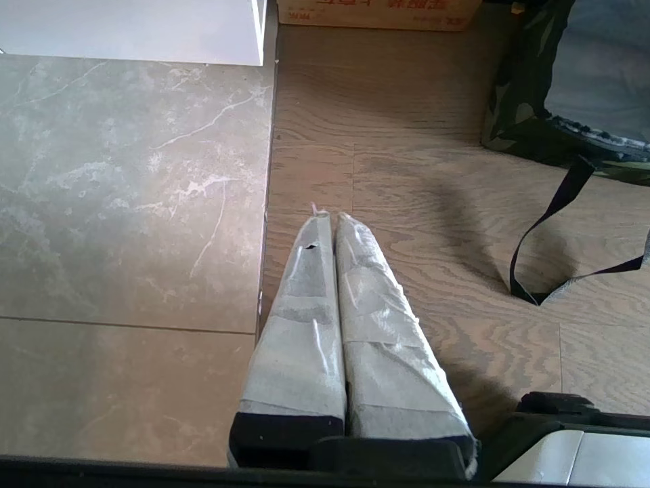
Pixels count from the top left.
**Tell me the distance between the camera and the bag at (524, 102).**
About 57.6 centimetres.

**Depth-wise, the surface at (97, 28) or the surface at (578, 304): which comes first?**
The surface at (97, 28).

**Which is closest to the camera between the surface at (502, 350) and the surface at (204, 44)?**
The surface at (204, 44).

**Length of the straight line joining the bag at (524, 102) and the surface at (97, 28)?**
About 53.3 centimetres.

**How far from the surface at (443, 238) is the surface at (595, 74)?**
About 36.2 centimetres.

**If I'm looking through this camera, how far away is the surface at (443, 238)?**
About 67.5 centimetres.

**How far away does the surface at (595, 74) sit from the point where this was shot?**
About 72.7 centimetres.

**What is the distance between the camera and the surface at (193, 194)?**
About 64.8 centimetres.

